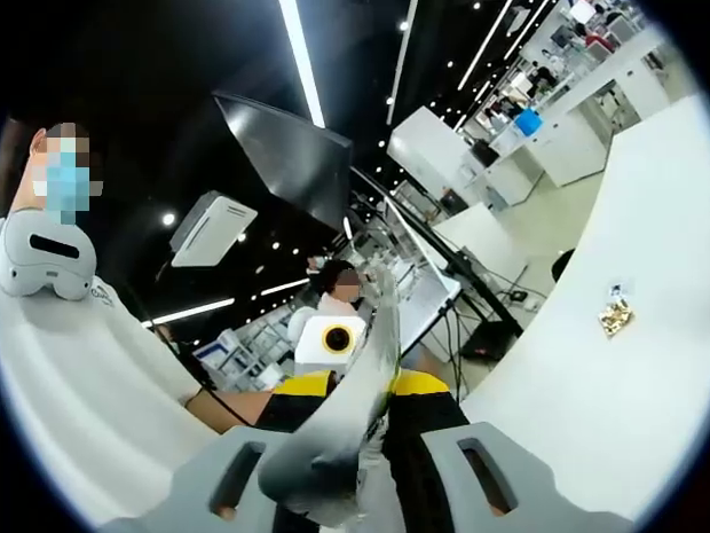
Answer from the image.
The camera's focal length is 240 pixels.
> If you stretched a string from pixel 470,205 straight to pixel 553,226, how long would it be in centimetres? Return JSON.
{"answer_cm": 235}
> Estimate depth: pixel 553,226. Measure in centimetres. Return JSON.
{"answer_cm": 177}
> What's the distance from my viewpoint to pixel 385,144 in centimetres? Return JSON.
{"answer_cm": 473}
> Give me the depth of pixel 178,274. Measure in centimetres. Return JSON.
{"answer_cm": 274}
